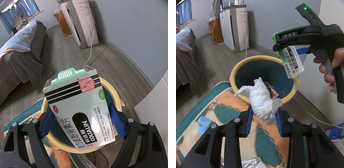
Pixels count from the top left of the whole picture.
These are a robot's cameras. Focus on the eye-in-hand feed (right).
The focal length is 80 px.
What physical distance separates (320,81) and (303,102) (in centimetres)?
20.5

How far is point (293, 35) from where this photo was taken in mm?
106

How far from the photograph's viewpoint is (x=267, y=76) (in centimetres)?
45.4

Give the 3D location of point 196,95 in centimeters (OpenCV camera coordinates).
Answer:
(-55.9, 10.0, 53.1)

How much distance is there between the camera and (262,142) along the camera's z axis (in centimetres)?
17.4

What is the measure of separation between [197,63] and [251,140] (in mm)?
1163

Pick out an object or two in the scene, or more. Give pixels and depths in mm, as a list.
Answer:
- box [293,62]: 194 mm
- crumpled white tissue [263,102]: 107 mm
- purple wrapper [273,92]: 460 mm
- yellow-rimmed bin [238,67]: 318 mm

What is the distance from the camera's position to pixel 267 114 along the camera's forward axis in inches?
3.91

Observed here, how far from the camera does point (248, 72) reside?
381 millimetres

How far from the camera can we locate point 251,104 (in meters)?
0.107

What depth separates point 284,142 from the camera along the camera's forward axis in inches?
6.68

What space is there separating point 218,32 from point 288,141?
159.4 centimetres

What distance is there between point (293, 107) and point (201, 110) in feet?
1.670

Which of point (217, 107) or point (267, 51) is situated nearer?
point (217, 107)

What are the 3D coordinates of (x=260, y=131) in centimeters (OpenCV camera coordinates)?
(-0.2, 13.1, 19.3)

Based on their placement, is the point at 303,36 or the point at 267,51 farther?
the point at 267,51

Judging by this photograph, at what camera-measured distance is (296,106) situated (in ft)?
1.580

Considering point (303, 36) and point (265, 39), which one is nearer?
point (303, 36)
